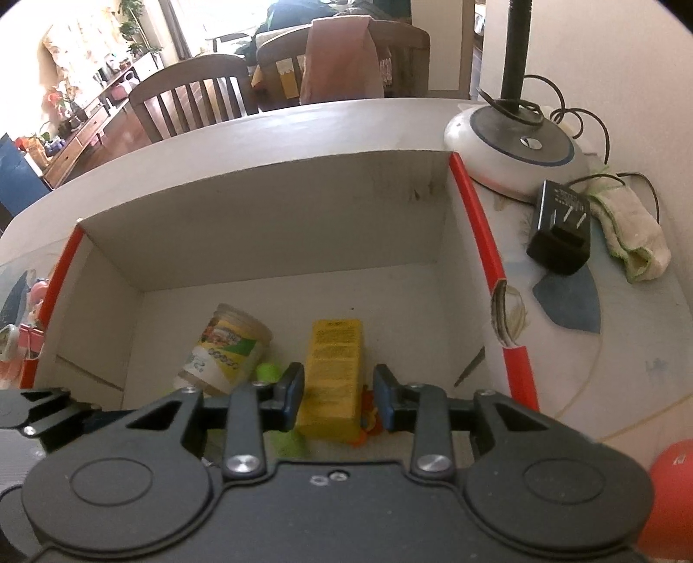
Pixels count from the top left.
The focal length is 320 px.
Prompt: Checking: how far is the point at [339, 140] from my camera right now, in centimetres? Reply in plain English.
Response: From where the picture was taken, the point at [339, 140] is about 35.0 cm away.

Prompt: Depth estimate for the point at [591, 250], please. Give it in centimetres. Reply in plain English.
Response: Looking through the camera, the point at [591, 250] is about 23.3 cm away.

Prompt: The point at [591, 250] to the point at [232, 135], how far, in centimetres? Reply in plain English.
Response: The Euclidean distance from the point at [591, 250] to the point at [232, 135] measures 45.5 cm.

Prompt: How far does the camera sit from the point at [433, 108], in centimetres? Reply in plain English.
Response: The depth of the point at [433, 108] is 37.0 cm.

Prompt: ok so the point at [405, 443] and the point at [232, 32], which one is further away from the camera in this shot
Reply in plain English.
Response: Comparing the point at [232, 32] and the point at [405, 443], the more distant object is the point at [232, 32].

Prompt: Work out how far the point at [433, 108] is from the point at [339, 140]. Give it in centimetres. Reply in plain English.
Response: The distance from the point at [433, 108] to the point at [339, 140] is 14.7 cm.

